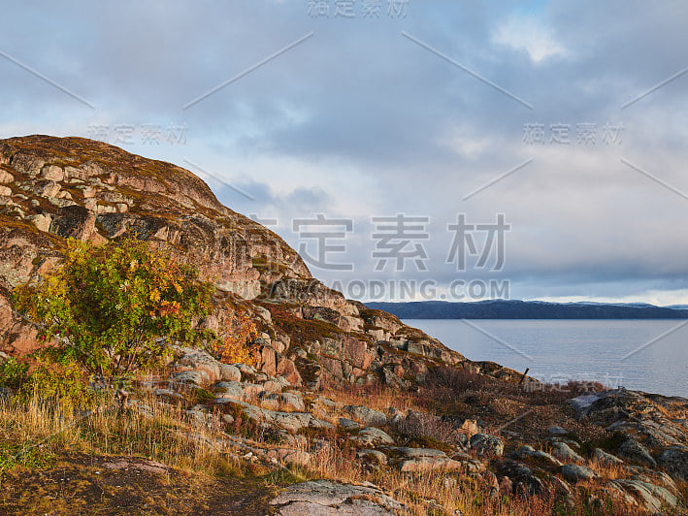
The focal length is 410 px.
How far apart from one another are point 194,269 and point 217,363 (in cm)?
1138

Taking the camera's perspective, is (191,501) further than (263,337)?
No

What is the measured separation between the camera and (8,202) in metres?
51.7

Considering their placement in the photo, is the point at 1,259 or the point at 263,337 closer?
the point at 1,259

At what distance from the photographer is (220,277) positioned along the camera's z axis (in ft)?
189

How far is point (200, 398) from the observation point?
52.5ft

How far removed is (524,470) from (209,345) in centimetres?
1186

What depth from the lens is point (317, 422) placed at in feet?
54.4

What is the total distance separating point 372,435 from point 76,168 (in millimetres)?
82281

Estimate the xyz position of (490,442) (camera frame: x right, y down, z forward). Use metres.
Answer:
(6.60, 8.31, 17.97)

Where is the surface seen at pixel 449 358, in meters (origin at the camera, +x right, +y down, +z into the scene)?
(15.58, 14.78, 58.93)

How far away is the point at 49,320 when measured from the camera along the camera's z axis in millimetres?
11253

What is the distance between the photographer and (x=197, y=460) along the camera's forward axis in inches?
360

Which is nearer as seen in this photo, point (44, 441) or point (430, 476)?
point (44, 441)

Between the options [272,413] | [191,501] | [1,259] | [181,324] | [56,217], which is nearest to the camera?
[191,501]

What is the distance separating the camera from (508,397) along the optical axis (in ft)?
116

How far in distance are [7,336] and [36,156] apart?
220 ft

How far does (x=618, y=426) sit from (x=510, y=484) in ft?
50.0

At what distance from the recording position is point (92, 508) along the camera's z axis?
6.51 m

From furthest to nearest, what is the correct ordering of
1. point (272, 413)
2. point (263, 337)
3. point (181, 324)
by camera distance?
point (263, 337) → point (272, 413) → point (181, 324)

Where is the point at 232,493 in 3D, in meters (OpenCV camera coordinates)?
(-2.14, 4.55, 7.91)

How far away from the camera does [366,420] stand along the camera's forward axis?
20.5 m

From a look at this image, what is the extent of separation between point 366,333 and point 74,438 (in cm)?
5449
